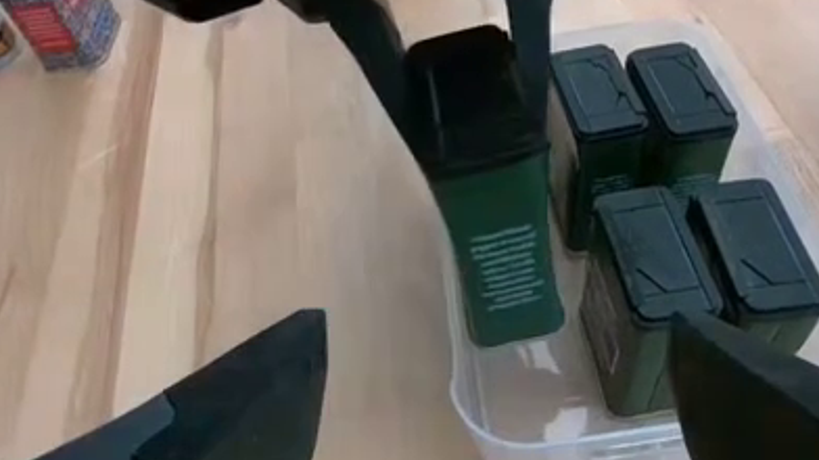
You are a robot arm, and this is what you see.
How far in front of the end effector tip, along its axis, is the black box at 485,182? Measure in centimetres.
about 6.3 centimetres
